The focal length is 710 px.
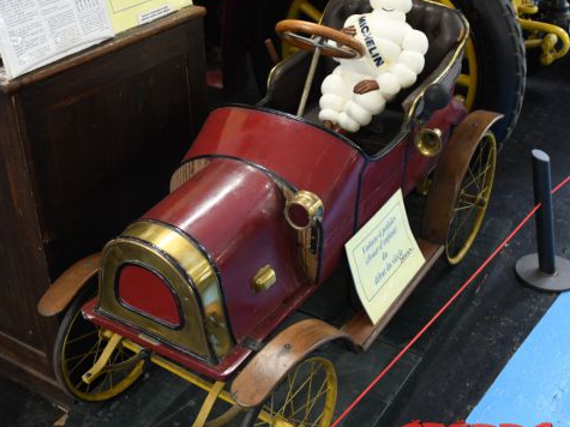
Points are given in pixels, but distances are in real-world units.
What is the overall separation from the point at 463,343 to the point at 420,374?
0.79ft

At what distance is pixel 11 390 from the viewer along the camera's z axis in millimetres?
2021

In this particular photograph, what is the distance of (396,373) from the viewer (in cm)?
192

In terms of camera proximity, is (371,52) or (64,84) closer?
(64,84)

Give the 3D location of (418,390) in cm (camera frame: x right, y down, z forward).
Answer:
(38, 51, 204)

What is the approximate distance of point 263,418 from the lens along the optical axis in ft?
5.25

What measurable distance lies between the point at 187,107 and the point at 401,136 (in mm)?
606

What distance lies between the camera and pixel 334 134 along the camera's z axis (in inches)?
67.7

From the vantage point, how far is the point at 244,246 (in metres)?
1.57

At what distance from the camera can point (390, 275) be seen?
1946 millimetres

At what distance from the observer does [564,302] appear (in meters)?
2.35

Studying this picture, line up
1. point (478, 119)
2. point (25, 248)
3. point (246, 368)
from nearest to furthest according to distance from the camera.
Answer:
1. point (246, 368)
2. point (25, 248)
3. point (478, 119)

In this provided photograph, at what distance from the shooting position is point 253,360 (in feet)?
4.82

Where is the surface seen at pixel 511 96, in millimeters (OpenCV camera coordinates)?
(805, -415, 2528)

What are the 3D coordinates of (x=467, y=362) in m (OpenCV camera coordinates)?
(0.54, 0.45, 2.13)

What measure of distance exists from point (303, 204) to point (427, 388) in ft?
2.64

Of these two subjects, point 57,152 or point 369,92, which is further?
point 369,92

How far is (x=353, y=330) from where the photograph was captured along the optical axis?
1.84 meters

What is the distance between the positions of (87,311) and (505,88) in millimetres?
1642

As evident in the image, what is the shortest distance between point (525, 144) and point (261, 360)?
7.47 feet

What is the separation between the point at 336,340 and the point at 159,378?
54 cm

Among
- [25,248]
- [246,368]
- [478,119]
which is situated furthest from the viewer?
[478,119]
